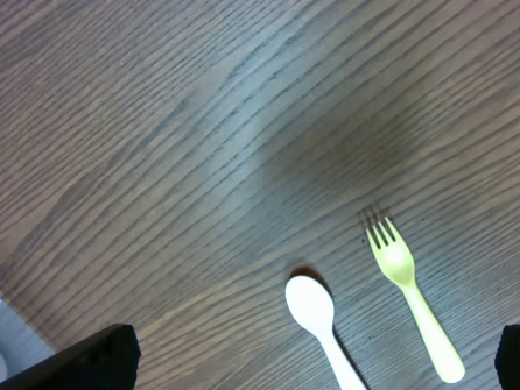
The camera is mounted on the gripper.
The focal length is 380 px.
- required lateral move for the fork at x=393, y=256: right
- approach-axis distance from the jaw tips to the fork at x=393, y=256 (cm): 17
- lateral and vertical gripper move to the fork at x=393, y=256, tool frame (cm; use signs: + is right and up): (6, -8)
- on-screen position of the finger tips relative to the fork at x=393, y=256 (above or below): below
